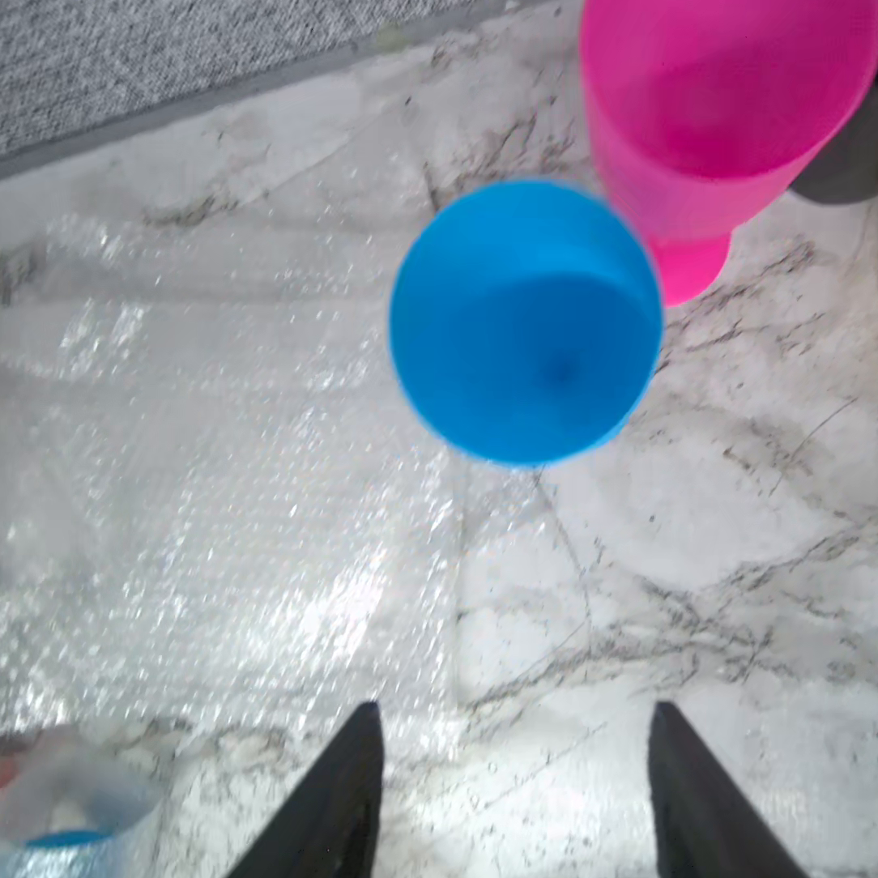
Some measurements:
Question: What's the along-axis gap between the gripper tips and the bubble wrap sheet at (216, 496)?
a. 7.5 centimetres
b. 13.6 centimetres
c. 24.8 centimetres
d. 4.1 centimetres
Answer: c.

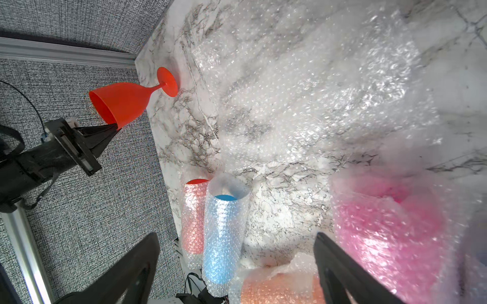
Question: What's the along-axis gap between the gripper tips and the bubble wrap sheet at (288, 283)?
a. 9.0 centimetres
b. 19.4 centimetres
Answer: a.

